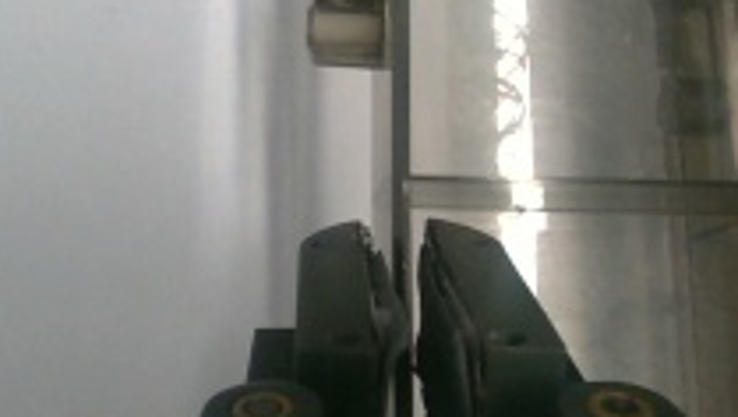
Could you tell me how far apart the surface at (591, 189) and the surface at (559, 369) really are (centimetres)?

The distance is about 9.6 centimetres.

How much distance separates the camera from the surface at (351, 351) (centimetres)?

Looks like 7.7 centimetres.

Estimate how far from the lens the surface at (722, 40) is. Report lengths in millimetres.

It's about 177 millimetres away.

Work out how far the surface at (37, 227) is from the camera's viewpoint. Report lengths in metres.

Roughly 0.149 metres from the viewpoint.

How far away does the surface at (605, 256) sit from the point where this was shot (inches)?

Maybe 6.4 inches.

